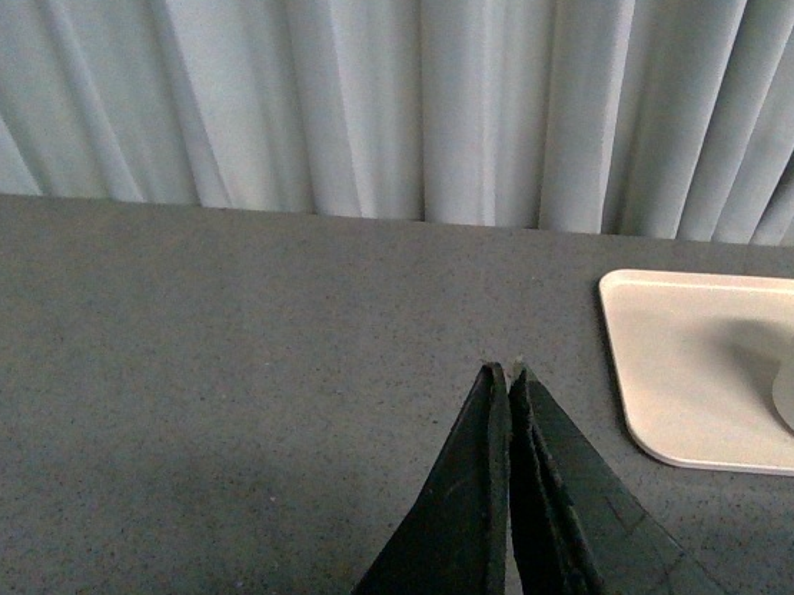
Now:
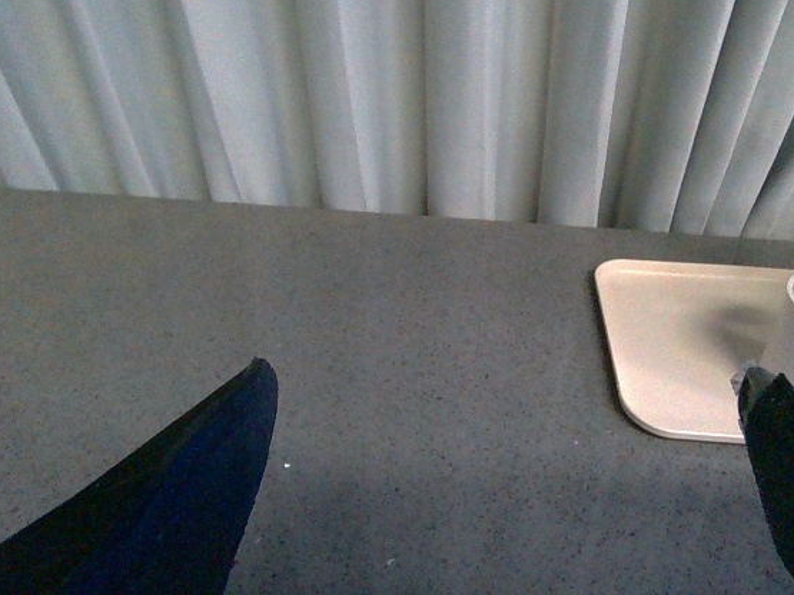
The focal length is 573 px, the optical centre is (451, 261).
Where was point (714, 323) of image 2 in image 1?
[725, 339]
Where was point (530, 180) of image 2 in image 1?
[531, 185]
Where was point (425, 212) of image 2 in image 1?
[422, 217]
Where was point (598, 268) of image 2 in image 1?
[603, 278]
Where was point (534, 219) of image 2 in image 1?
[535, 225]
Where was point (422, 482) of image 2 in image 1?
hidden
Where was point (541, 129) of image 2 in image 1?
[543, 132]
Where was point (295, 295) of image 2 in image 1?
[285, 308]
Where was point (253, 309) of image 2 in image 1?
[241, 324]
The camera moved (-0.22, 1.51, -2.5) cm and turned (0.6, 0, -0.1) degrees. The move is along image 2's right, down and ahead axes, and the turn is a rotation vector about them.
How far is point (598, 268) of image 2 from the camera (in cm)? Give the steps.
Same point in image 1: (603, 278)
Lens distortion: small
With the camera's turn undone = (603, 278) rotated by (-0.6, 0, 0.1) degrees = (603, 284)
Parallax in y = 284 − 268 = 16 px
Pixels from centre = 284 − 261 = 23 px
Depth = (focal length × move down − pixels from centre × move ahead) / parallax = (573 × 1.51 − 23 × (-2.5)) / 16 = (865.23 − (-57.5)) / 16 = 922.73 / 16 = 57.7 cm
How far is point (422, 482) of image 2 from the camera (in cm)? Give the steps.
Same point in image 1: hidden, so can't triangulate
Estimated depth ≈ 36.0 cm
